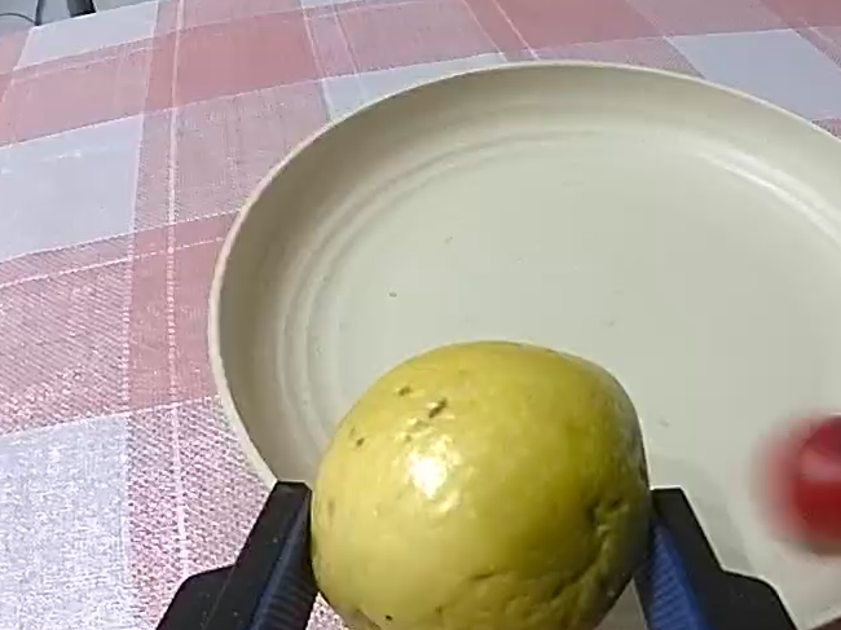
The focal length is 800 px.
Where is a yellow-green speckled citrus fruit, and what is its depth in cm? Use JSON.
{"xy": [481, 510], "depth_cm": 9.1}
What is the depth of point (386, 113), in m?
0.239
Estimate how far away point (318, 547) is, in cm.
10.1
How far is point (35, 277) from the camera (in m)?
0.224
